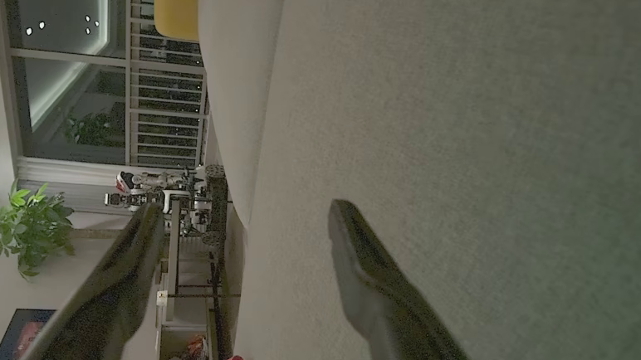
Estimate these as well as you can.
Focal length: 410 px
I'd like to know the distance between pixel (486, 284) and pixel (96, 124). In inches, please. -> 177.9in.
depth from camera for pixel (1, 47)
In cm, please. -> 305.8cm.
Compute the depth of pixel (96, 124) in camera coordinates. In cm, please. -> 395.6cm.
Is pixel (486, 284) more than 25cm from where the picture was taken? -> No.
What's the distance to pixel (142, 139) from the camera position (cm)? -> 422.3cm.
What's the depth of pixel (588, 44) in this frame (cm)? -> 11.5cm.
